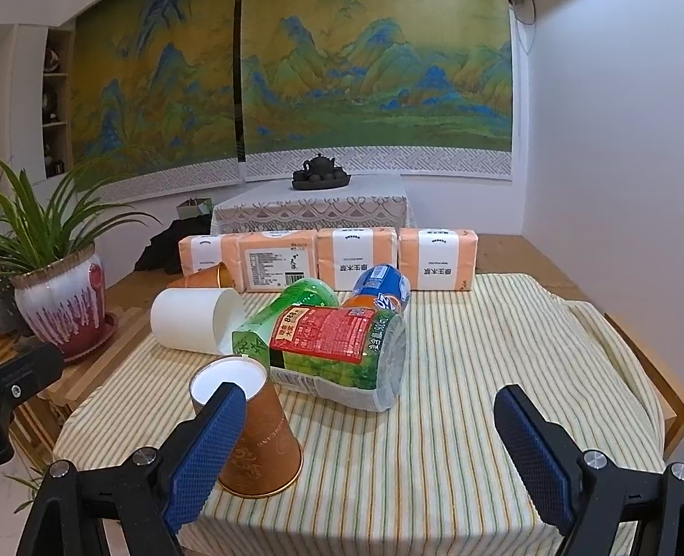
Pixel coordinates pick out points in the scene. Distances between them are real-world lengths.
Say how far pixel [339, 9] is from pixel [237, 168]. Write numbers in words.
Forty-two inches.
Give me the depth of the red-labelled bottle pack. Write numbers in words.
Ten inches.
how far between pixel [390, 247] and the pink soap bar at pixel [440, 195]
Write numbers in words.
Not in view.
In terms of distance from the camera, does pixel [583, 197] exceed pixel [400, 522]?
Yes.
